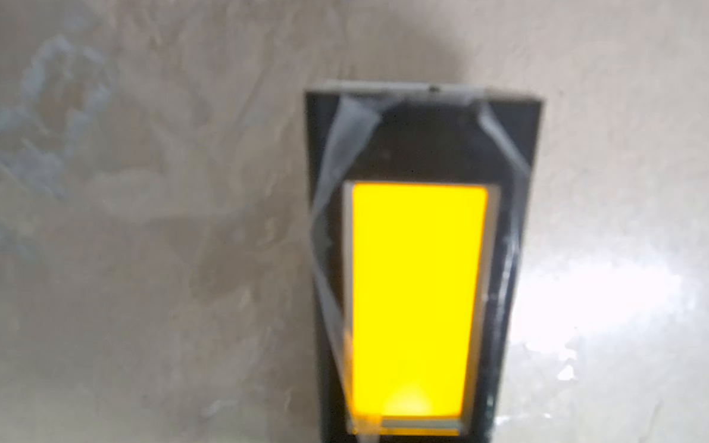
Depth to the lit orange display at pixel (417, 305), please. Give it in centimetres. 5.3cm
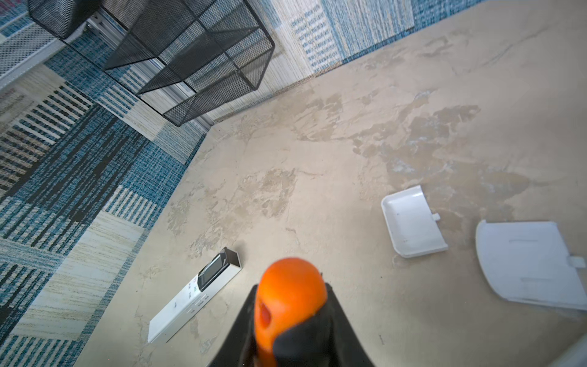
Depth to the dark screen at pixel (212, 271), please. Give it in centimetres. 26.8cm
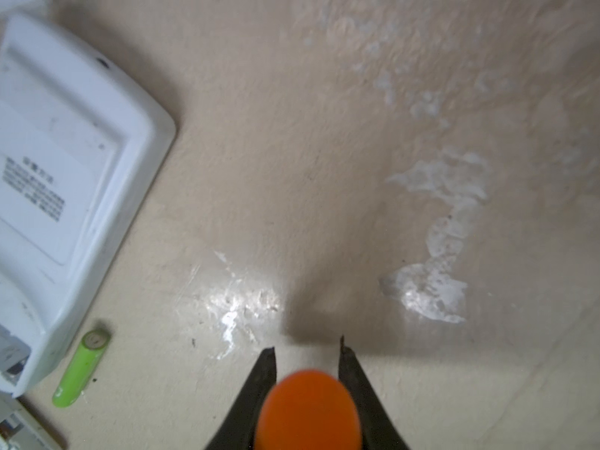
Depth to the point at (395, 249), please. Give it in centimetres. 9.2cm
